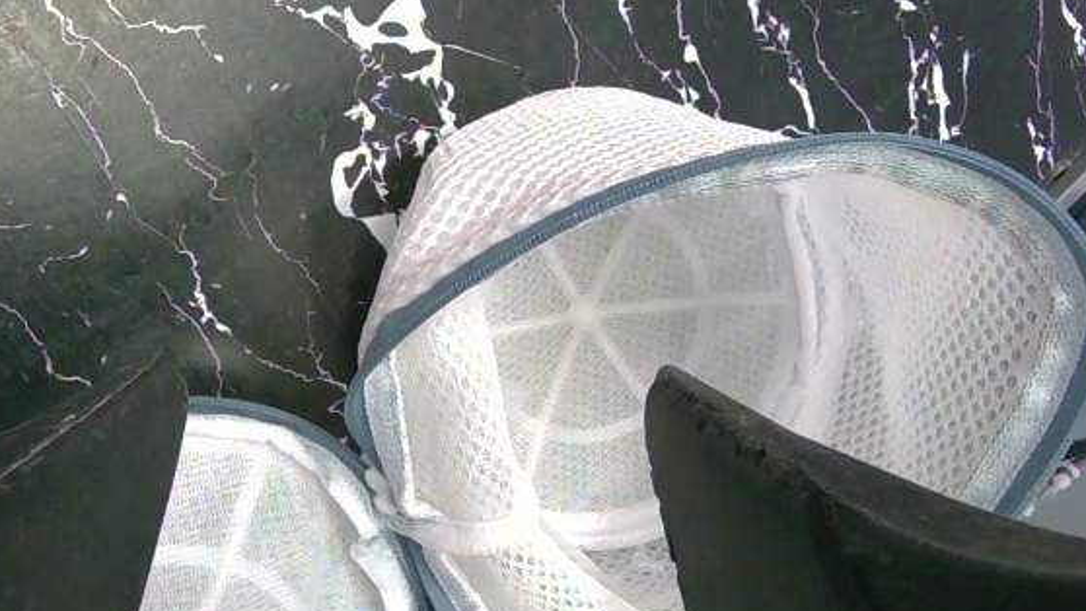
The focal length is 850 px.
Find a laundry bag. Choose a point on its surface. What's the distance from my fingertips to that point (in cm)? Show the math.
Where the fingertips would meet: pixel (409, 379), depth ≈ 14.9 cm
Laundry bag: pixel (804, 314), depth ≈ 27.8 cm
Ahead = object depth - fingertip depth = 27.8 - 14.9 = 12.9 cm
Right of the fingertips ≈ 12.9 cm
Down from the fingertips ≈ -0.5 cm
Straight-line distance = √(ahead² + right² + down²) = √(12.9² + 12.9² + (-0.5)²) = 18.3 cm
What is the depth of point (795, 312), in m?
0.282
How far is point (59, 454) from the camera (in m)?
0.100
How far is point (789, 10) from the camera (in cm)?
34.4
